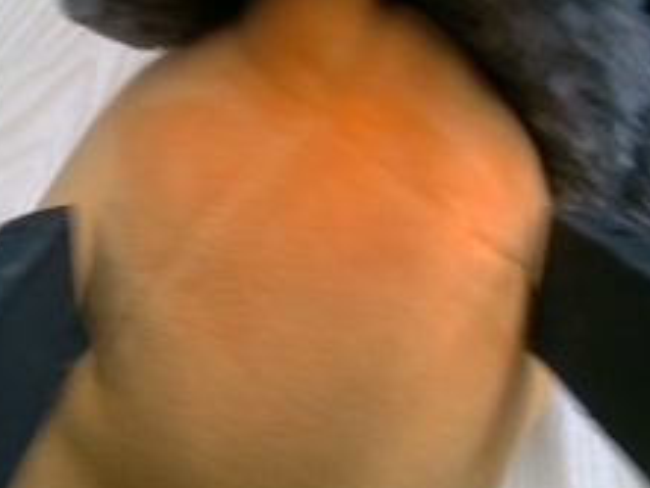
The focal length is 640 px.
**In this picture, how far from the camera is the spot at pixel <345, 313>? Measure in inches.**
3.3in

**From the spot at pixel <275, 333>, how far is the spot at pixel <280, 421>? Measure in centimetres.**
1.1cm

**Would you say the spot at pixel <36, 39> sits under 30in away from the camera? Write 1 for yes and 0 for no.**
1

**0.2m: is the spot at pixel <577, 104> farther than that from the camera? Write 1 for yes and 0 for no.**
0

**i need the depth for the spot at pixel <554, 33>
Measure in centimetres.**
10.3cm

